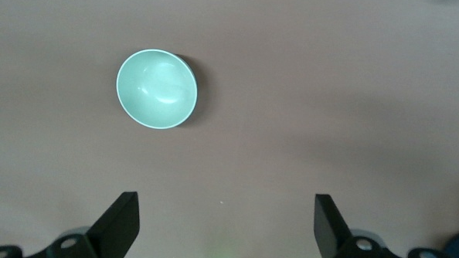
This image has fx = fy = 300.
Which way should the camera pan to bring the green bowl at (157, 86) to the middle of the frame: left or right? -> Left
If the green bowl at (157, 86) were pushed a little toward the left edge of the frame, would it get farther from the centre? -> Yes
